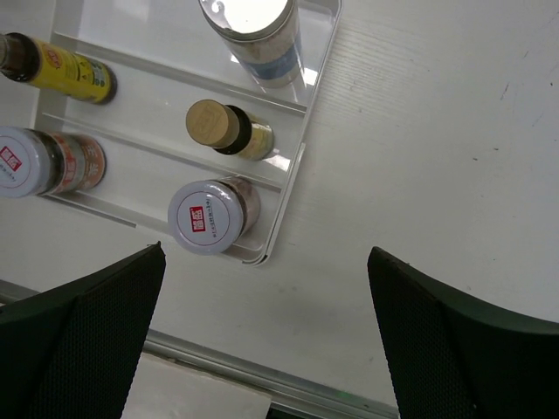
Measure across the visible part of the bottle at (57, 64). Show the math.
Actual size ≈ 3.7 cm
Endpoints: (49, 88), (63, 49)
Apparent size = √((63 − 49)² + (88 − 49)²) = 41 px
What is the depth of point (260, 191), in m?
0.37
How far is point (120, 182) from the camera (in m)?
0.38
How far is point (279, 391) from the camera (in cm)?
41.7
